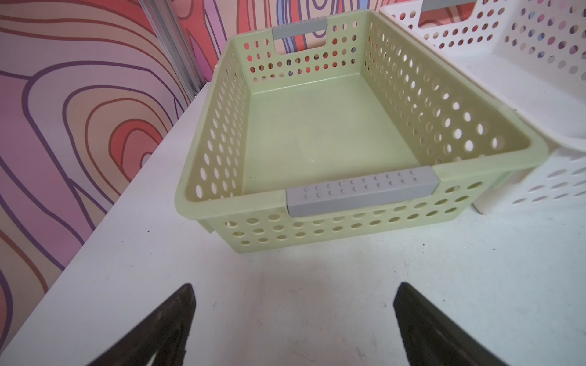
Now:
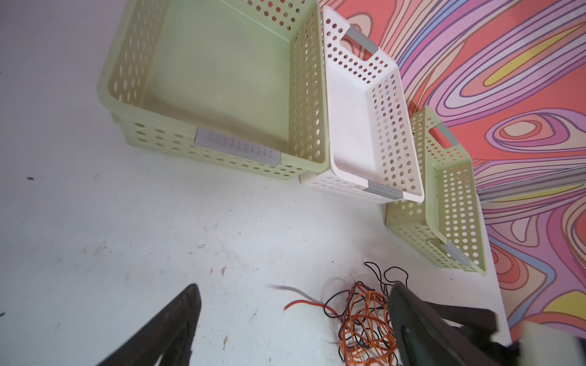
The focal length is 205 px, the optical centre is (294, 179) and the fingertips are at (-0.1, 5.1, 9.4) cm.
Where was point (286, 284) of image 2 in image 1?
out of view
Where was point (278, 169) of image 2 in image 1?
[432, 204]
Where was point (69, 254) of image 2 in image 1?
out of view
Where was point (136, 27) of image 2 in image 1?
[214, 133]
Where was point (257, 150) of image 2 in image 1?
[387, 181]
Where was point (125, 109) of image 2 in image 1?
[205, 207]
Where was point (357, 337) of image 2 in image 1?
out of view
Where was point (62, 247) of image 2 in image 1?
out of view
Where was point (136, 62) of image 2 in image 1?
[223, 164]
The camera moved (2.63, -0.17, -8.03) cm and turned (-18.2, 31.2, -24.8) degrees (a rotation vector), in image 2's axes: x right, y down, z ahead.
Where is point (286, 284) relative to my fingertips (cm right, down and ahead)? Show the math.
Match in image 1: out of view, so can't triangulate
Estimated depth ≈ 26.0 cm
Right of the camera ≈ -1.1 cm
Down from the camera ≈ 12.5 cm
Offset = (right, down, depth) - fingertips = (-1.1, 12.5, 26.0) - (-0.1, 5.1, 9.4) = (-1.0, 7.4, 16.6) cm
Between the fingers? no
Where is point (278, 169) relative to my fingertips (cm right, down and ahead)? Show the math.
Match in image 1: (432, 204)
Lens distortion: small
Without the rotation = (432, 204) rotated by (18.2, -31.2, 24.8) degrees = (300, 164)
Disparity in x = 300 - 278 = 22 px
Pixels from centre = 300 - 294 = 6 px
Depth = (focal length · move right - pixels from centre · move ahead) / disparity = (205 · 2.63 - 6 · (-8.03)) / 22 = (539.15 - (-48.18)) / 22 = 587.33 / 22 = 26.7 cm
Right of the camera ≈ -2.2 cm
Down from the camera ≈ -1.2 cm
Offset = (right, down, depth) - fingertips = (-2.2, -1.2, 26.7) - (-0.1, 5.1, 9.4) = (-2.1, -6.3, 17.3) cm
Between the fingers? no
